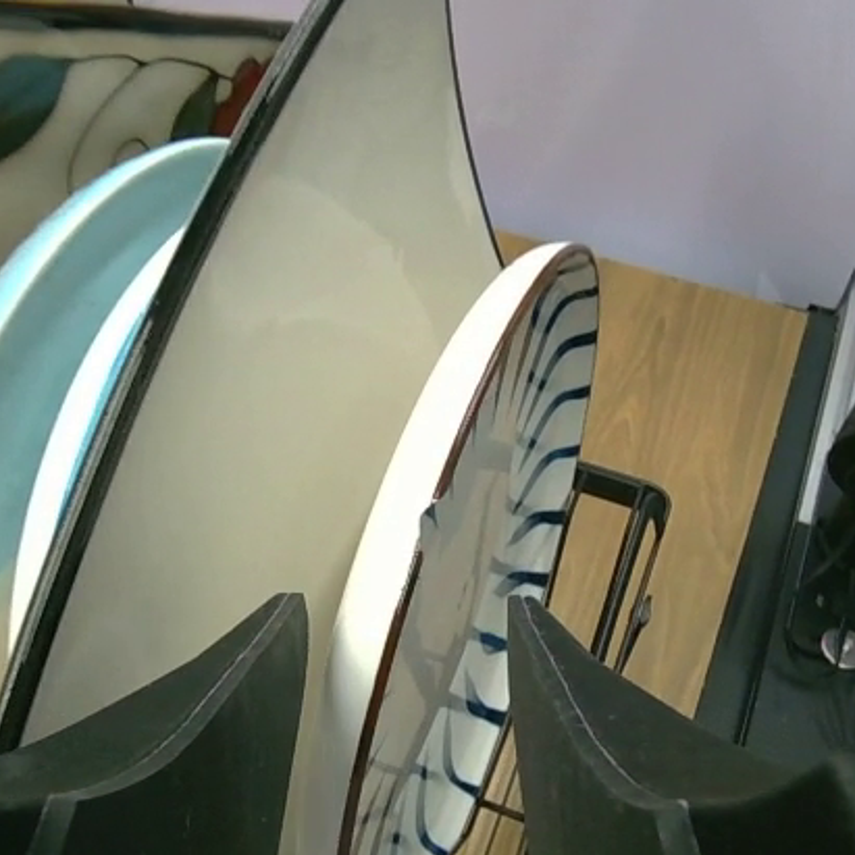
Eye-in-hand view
Along the gripper's pointing axis, does a displacement of 30 millimeters bring the fingertips beyond the plane level with the pale blue round plate @ [23, 342]? Return a boolean. -> False
Should the pale blue round plate @ [23, 342] be slid right or left to be centred horizontally, assuming the camera doesn't move? -> Right
